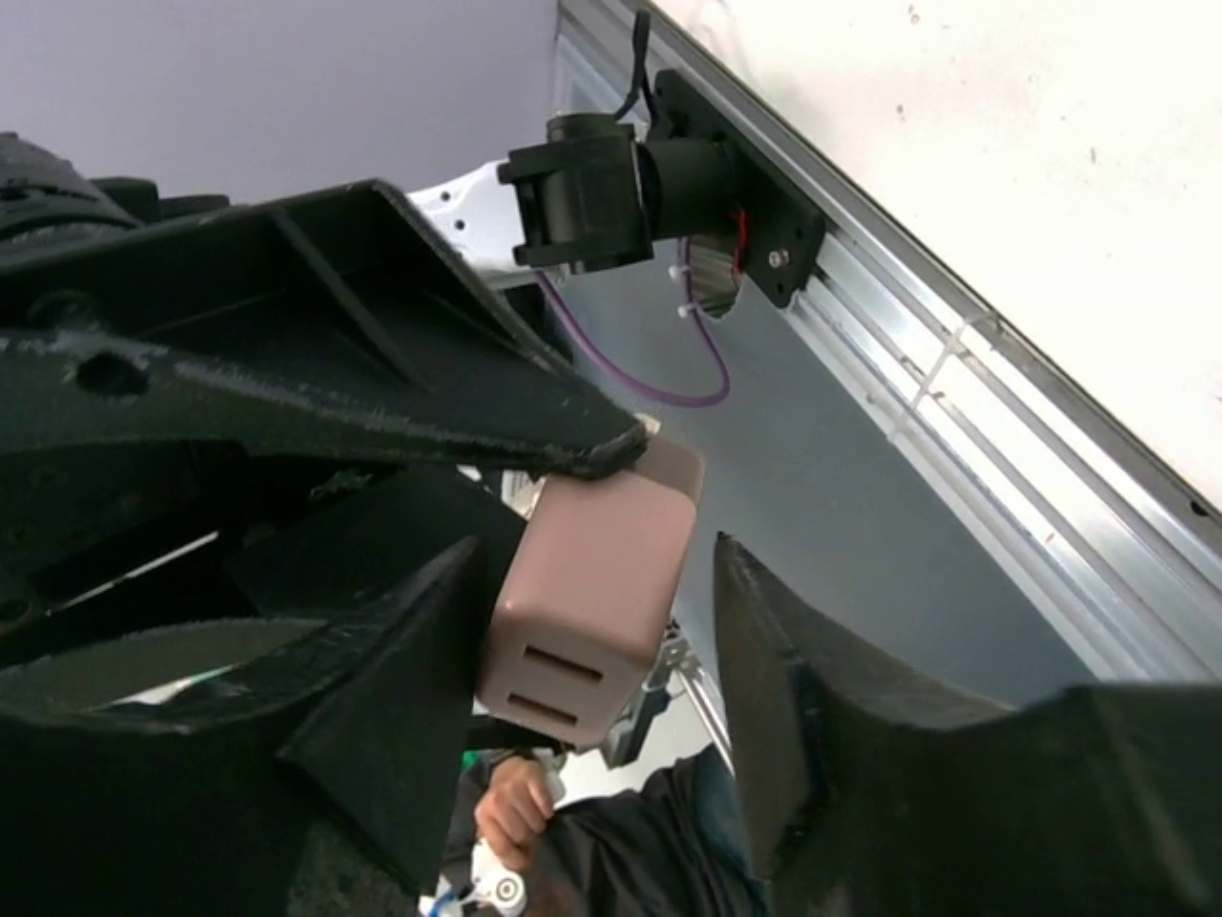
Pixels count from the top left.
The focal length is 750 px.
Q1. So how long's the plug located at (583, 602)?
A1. around 2.0 inches

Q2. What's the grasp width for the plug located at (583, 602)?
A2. around 1.0 inches

